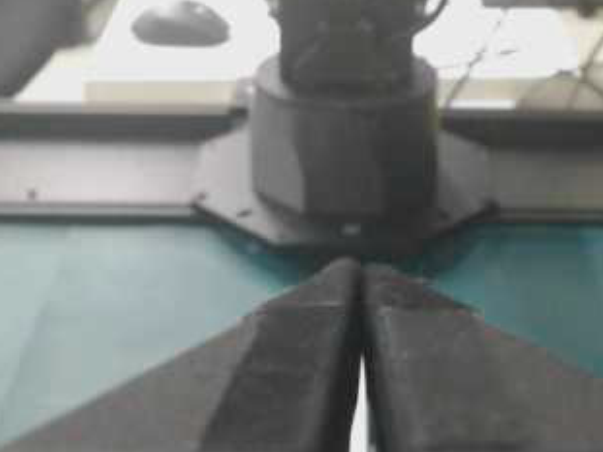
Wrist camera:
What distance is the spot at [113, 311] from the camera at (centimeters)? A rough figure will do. ~59 cm
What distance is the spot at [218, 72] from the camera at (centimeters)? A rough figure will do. ~118 cm
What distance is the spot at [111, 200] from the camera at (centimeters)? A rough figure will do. ~69 cm
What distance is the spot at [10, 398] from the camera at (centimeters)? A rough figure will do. ~53 cm
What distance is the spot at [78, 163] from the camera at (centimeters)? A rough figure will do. ~75 cm
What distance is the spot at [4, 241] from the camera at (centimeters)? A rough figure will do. ~65 cm
